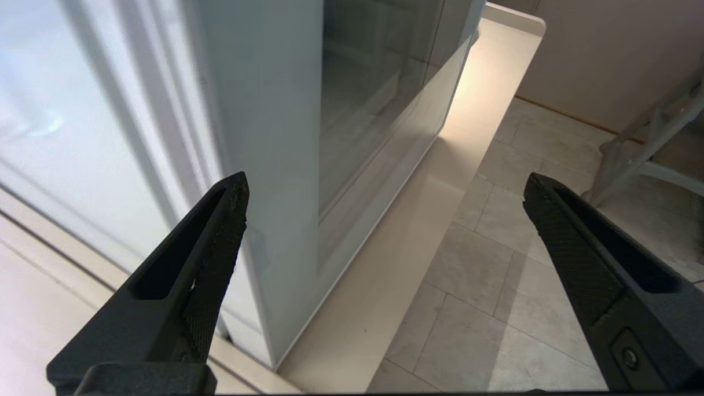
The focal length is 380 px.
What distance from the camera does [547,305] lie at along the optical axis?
1319mm

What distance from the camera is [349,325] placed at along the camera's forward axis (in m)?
0.34

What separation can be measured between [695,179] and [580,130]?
0.65 m

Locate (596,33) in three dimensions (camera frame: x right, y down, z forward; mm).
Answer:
(1083, -732, 1646)

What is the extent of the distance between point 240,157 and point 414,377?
3.813 ft

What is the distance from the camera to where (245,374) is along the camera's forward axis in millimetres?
285

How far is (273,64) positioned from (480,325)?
1.30 metres

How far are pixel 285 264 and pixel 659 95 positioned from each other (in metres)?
2.10

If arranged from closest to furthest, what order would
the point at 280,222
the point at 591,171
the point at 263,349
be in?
1. the point at 280,222
2. the point at 263,349
3. the point at 591,171

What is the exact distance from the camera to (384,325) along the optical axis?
1.139 ft

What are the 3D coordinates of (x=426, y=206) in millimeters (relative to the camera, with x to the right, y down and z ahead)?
(88, 10, 447)

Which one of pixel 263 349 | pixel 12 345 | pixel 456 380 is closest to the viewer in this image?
pixel 263 349

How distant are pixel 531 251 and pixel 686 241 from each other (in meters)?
0.69

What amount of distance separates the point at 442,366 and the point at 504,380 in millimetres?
196

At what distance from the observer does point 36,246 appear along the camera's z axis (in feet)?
1.15

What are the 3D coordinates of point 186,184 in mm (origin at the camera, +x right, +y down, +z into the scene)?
(-58, -5, 132)

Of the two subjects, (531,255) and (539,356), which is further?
(531,255)

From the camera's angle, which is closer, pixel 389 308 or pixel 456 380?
pixel 389 308

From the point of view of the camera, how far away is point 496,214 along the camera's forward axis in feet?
5.11

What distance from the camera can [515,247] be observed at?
57.55 inches

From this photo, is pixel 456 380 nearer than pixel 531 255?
Yes

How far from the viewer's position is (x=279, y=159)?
155 mm

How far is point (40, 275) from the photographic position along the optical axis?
35.2cm
